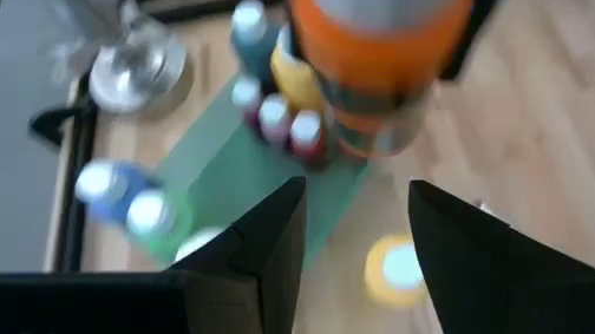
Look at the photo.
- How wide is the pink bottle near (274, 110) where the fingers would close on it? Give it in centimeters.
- Best guess: 2.9 centimeters.
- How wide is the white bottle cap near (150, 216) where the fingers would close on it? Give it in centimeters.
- Best guess: 3.1 centimeters.
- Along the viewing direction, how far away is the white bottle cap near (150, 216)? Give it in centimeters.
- 27.1 centimeters, roughly.
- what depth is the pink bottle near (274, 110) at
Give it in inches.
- Around 14.7 inches.
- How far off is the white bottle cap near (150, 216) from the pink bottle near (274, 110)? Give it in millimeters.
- approx 150 millimeters
